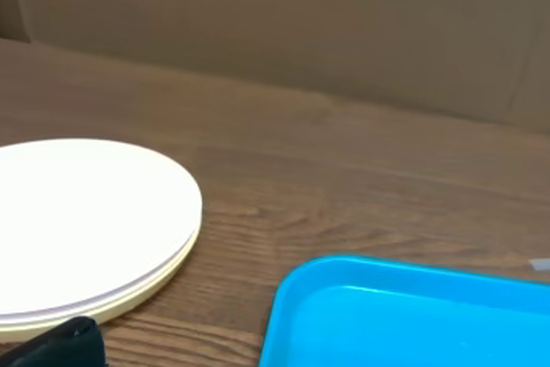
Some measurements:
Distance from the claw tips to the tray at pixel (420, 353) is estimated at 22.4cm.
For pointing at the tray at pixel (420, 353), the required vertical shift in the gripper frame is down.
